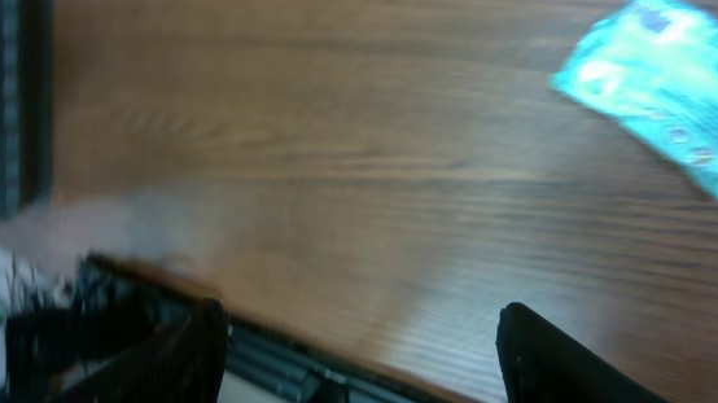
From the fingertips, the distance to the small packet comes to 25 cm.
